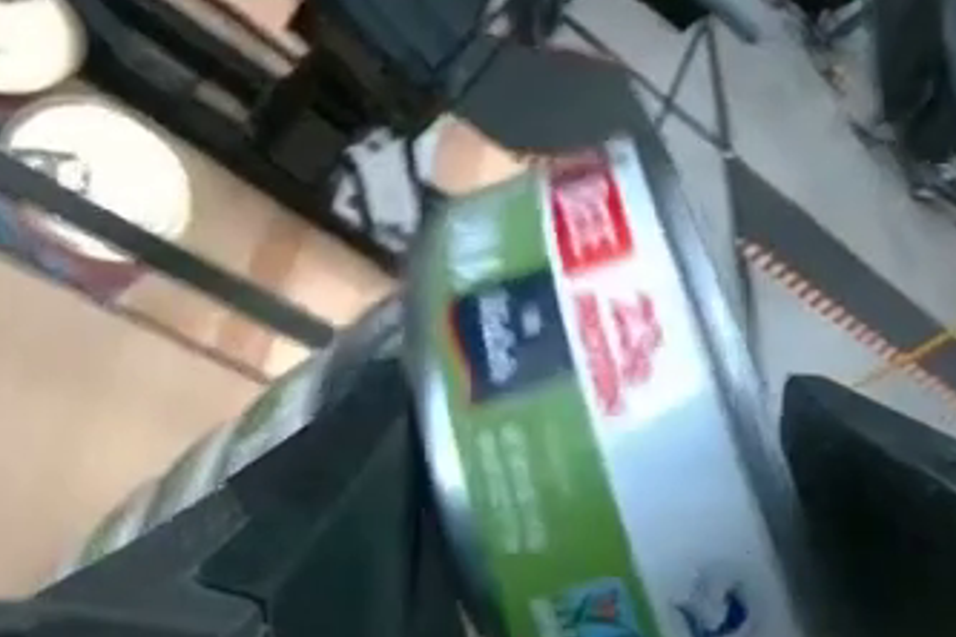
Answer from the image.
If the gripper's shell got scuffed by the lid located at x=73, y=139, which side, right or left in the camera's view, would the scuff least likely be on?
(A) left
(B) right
(B) right
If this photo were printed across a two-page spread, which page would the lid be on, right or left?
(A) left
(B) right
(A) left
